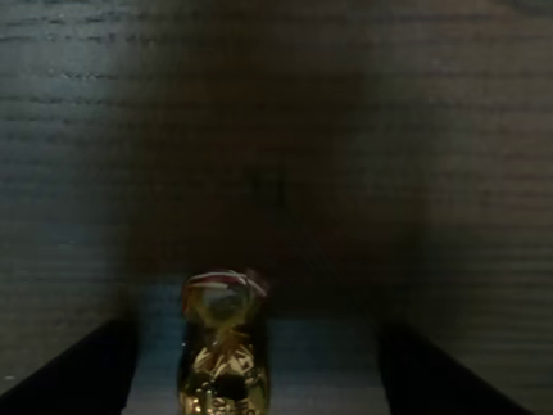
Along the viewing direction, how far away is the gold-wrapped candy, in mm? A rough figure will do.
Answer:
Around 82 mm
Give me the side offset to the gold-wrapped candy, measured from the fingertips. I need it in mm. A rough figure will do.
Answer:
Left by 8 mm
